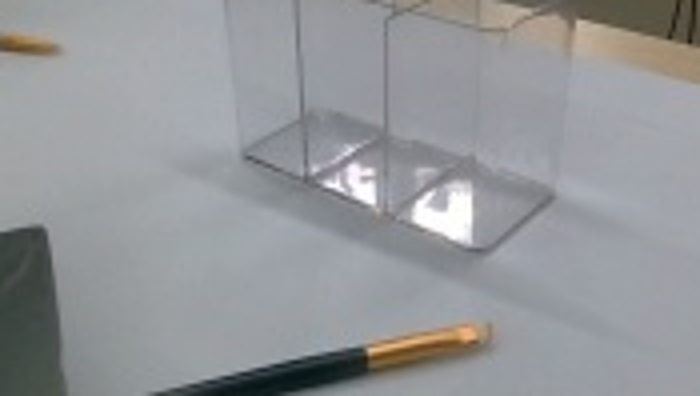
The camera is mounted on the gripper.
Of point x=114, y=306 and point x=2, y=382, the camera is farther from point x=114, y=306.
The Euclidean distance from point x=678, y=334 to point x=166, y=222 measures 19.0 centimetres.
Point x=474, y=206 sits 30.3 centimetres from the camera.
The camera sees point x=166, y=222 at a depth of 33.8 centimetres.
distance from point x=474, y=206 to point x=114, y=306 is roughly 12.7 centimetres
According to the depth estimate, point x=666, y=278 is 29.7 centimetres from the camera.
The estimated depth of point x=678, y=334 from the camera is 27.2 centimetres.
